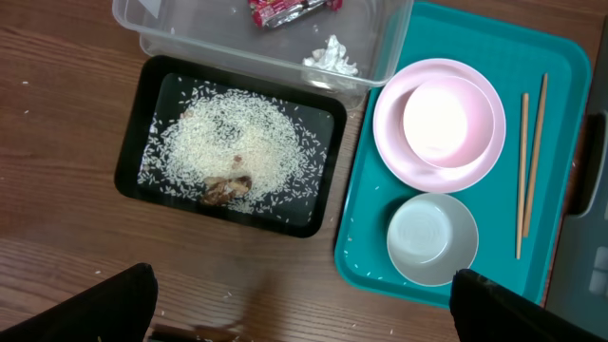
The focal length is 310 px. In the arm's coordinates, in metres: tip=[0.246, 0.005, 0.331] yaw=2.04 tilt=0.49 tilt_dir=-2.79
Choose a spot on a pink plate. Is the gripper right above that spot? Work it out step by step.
Pink plate: at (429, 179)
Going straight down, the gripper lands at: (288, 202)
Offset right in the image ≈ 0.197 m
Offset up in the image ≈ 0.035 m
Image right, in the arm's axes = (cos(yaw), sin(yaw)) = (cos(2.04), sin(2.04)) = (-0.452, 0.892)
Image up, in the arm's axes = (-sin(yaw), cos(yaw)) = (-0.892, -0.452)
Move = offset right · image right + offset up · image up = 0.197 · (-0.452, 0.892) + 0.035 · (-0.892, -0.452) = (-0.120, 0.160) m
Target = tip + move = (0.246, 0.005) + (-0.120, 0.160) = (0.126, 0.165) m
Distance to move = √((-0.120)² + 0.160²) = 0.200 m
Lined up (within 0.02 m)? 0.200 ≥ 0.02, so no
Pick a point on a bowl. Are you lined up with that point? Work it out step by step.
Bowl: at (433, 236)
Going straight down, the gripper lands at: (288, 202)
Offset right in the image ≈ 0.206 m
Offset up in the image ≈ -0.045 m
Image right, in the arm's axes = (cos(yaw), sin(yaw)) = (cos(2.04), sin(2.04)) = (-0.452, 0.892)
Image up, in the arm's axes = (-sin(yaw), cos(yaw)) = (-0.892, -0.452)
Move = offset right · image right + offset up · image up = 0.206 · (-0.452, 0.892) + (-0.045) · (-0.892, -0.452) = (-0.053, 0.204) m
Target = tip + move = (0.246, 0.005) + (-0.053, 0.204) = (0.193, 0.209) m
Distance to move = √((-0.053)² + 0.204²) = 0.211 m
Lined up (within 0.02 m)? 0.211 ≥ 0.02, so no
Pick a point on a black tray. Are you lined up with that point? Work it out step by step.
Black tray: at (172, 75)
Going straight down, the gripper lands at: (288, 202)
Offset right in the image ≈ -0.164 m
Offset up in the image ≈ 0.174 m
Image right, in the arm's axes = (cos(yaw), sin(yaw)) = (cos(2.04), sin(2.04)) = (-0.452, 0.892)
Image up, in the arm's axes = (-sin(yaw), cos(yaw)) = (-0.892, -0.452)
Move = offset right · image right + offset up · image up = -0.164 · (-0.452, 0.892) + 0.174 · (-0.892, -0.452) = (-0.081, -0.225) m
Target = tip + move = (0.246, 0.005) + (-0.081, -0.225) = (0.165, -0.220) m
Distance to move = √((-0.081)² + (-0.225)²) = 0.239 m
Lined up (within 0.02 m)? 0.239 ≥ 0.02, so no
